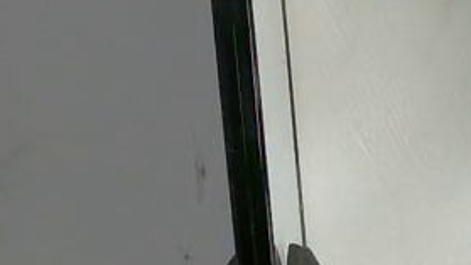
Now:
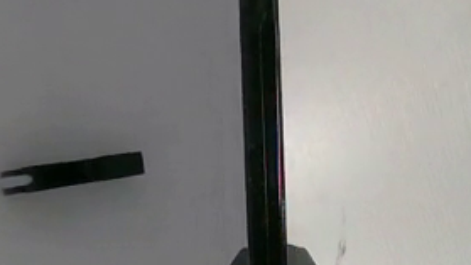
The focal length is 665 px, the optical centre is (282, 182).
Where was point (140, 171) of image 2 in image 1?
out of view
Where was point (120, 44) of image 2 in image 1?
out of view
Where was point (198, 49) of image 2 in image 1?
out of view
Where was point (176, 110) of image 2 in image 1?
out of view
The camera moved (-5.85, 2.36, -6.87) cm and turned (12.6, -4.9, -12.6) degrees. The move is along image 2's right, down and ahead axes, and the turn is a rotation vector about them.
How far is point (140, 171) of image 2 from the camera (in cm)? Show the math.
Match in image 1: out of view, so can't triangulate
Depth by eye: about 36.7 cm
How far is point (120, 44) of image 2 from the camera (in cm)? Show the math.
Match in image 1: out of view, so can't triangulate
Depth by eye: about 37.6 cm
